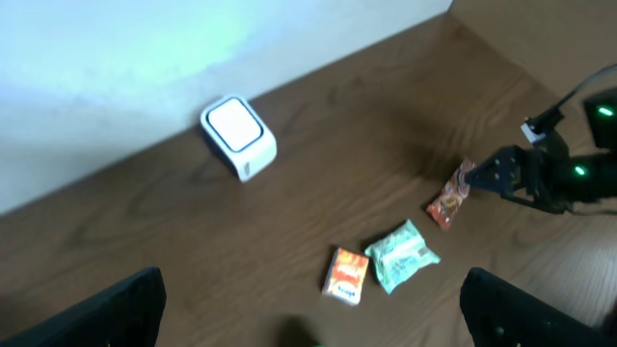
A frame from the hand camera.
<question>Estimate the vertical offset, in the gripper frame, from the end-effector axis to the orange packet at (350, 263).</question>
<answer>down by 26.8 centimetres</answer>
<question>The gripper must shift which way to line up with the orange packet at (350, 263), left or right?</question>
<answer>right</answer>
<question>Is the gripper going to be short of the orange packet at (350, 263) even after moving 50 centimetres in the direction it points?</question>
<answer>no</answer>
